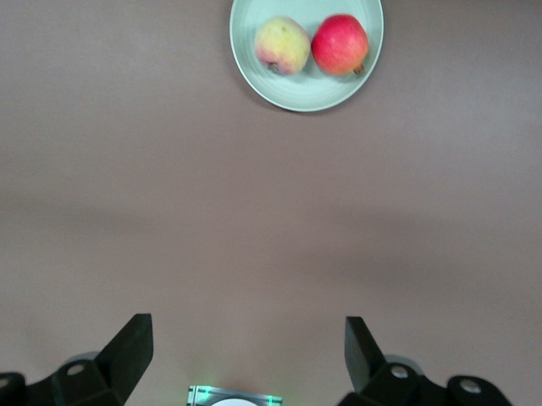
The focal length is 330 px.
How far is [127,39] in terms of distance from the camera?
0.503m

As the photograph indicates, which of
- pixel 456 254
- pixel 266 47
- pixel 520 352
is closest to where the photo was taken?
pixel 266 47

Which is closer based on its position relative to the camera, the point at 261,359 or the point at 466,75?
the point at 466,75

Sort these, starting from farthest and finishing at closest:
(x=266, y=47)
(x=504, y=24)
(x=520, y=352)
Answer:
(x=520, y=352)
(x=504, y=24)
(x=266, y=47)

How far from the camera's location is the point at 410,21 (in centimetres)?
49.9

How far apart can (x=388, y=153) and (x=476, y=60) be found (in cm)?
19.5

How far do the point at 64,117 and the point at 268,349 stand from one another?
55.5 centimetres

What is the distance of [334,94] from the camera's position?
51.7 cm

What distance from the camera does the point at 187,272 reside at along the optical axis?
0.604m

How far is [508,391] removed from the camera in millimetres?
666

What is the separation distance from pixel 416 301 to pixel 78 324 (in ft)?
2.138

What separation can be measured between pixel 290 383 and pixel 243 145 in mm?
490

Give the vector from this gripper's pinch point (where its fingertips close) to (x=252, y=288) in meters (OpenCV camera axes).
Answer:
(-0.027, 0.098, 0.449)

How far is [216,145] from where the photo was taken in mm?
545

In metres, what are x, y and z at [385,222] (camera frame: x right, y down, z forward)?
(0.199, 0.031, 0.579)

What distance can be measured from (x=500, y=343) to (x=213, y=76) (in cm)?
73.3

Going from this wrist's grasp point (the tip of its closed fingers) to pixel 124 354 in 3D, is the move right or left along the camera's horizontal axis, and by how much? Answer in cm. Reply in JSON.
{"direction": "left", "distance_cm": 4.5}

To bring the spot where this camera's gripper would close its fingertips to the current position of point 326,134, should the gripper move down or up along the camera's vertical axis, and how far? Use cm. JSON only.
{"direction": "up", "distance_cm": 17.5}

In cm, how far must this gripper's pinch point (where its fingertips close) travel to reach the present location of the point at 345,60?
41.4

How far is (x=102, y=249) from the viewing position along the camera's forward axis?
591 mm

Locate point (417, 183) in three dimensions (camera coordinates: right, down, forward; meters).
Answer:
(0.249, -0.035, 0.562)

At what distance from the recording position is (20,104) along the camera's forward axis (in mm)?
527

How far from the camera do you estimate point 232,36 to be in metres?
0.482

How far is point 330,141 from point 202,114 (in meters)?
0.214

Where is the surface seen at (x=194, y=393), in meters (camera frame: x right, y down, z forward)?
(-0.163, 0.392, 0.672)

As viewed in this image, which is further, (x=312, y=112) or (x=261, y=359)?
(x=261, y=359)

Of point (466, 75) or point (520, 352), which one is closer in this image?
point (466, 75)
